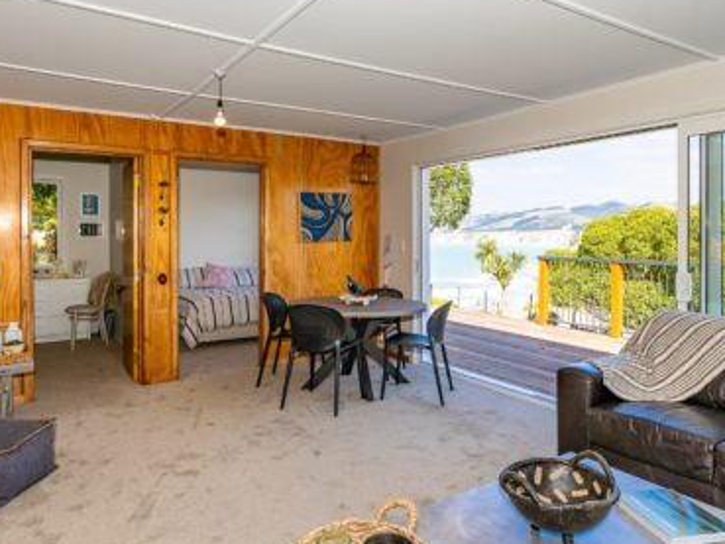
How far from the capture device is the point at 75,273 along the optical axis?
23.5ft

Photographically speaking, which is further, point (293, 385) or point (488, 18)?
point (293, 385)

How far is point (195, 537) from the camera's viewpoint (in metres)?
2.51

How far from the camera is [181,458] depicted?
10.9 feet

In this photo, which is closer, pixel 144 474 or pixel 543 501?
pixel 543 501

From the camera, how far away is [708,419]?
8.53 feet

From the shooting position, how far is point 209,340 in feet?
21.8

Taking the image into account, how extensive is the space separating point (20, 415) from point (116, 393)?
695 millimetres

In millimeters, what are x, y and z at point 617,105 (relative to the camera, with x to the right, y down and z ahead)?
(1755, -1150, 3699)

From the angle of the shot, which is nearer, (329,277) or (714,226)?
(714,226)

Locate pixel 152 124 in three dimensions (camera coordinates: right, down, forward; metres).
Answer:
(-1.83, -1.29, 4.82)

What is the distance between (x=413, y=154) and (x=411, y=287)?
1379mm

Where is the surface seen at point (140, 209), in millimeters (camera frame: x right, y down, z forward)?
(-1910, -552, 4815)

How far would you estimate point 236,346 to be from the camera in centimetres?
662

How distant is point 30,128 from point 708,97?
4.80m

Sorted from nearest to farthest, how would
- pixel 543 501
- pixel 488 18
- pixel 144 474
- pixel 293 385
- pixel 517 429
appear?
pixel 543 501 < pixel 488 18 < pixel 144 474 < pixel 517 429 < pixel 293 385

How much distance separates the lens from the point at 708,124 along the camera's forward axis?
325 centimetres

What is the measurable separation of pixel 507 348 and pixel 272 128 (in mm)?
3410

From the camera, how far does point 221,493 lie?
2898 mm

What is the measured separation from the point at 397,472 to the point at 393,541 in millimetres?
1586

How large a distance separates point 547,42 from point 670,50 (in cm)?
75

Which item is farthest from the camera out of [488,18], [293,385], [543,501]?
[293,385]

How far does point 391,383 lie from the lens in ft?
16.2
